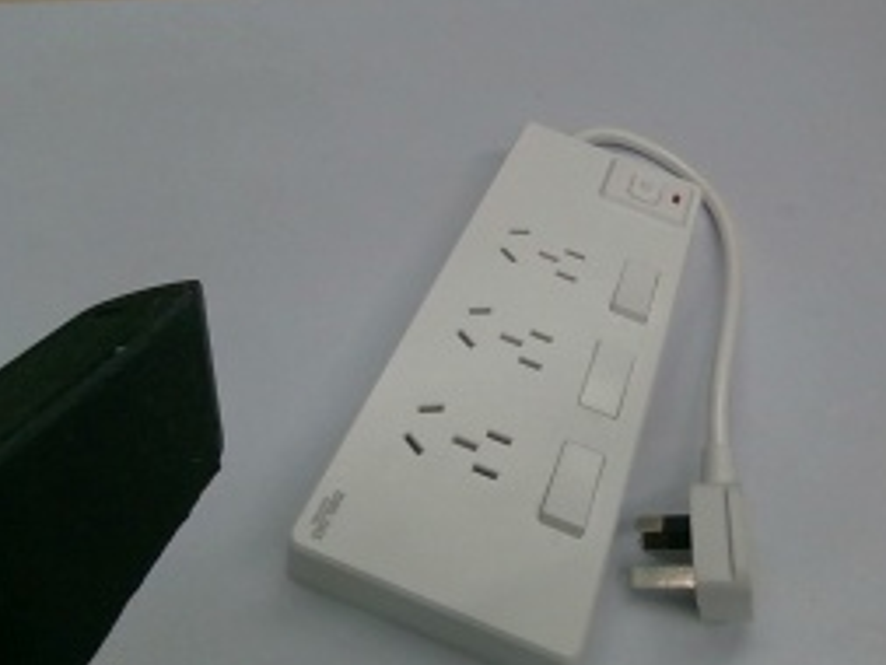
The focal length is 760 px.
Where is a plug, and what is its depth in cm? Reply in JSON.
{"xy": [702, 551], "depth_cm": 21.9}
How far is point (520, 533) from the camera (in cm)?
21.8
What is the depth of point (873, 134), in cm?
43.1
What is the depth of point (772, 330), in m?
0.322
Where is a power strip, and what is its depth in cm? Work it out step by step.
Position in the image: (527, 390)
Edges: (401, 339), (636, 439)
Size in pixels = √((636 - 401)² + (439 - 339)²) = 255 px
Actual size ≈ 8.4 cm
Depth = focal length · actual size / size in pixels = 760 · 8.4 / 255 = 25.0 cm
